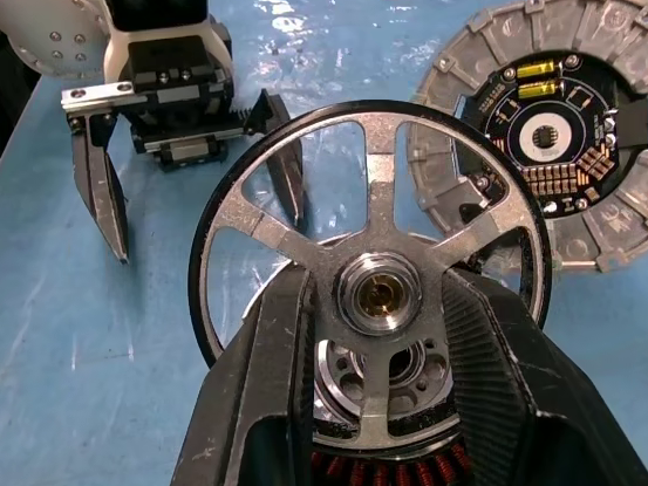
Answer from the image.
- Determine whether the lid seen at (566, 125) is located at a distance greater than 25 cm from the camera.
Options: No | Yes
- No
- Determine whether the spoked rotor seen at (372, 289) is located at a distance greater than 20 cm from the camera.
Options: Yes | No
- No
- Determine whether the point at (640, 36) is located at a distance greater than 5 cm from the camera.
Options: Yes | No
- Yes
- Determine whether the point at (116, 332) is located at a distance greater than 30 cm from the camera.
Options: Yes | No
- No
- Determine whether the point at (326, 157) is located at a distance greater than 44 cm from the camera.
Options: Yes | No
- No
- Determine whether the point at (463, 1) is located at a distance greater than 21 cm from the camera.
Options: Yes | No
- Yes
